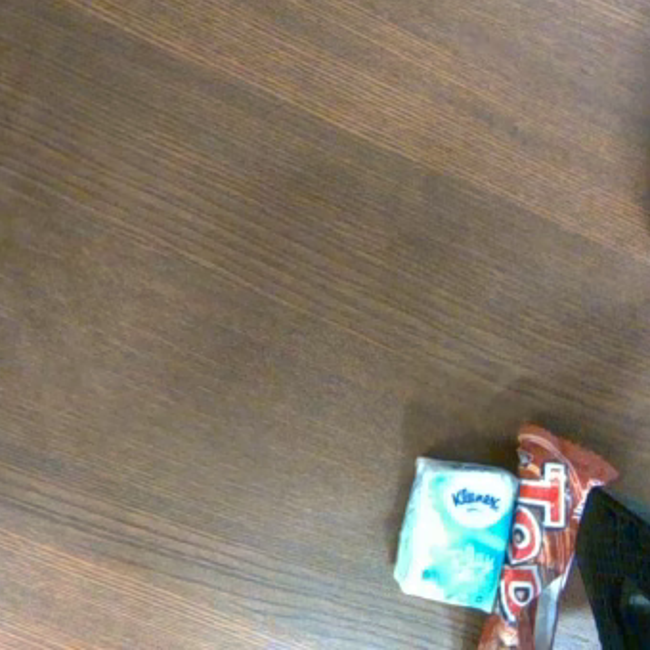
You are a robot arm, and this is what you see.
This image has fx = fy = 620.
the red-orange packet at pixel (563,469) L-R distance from jaws ... Right: 15 cm
fingertip approach distance the red-orange packet at pixel (563,469) ... 19 cm
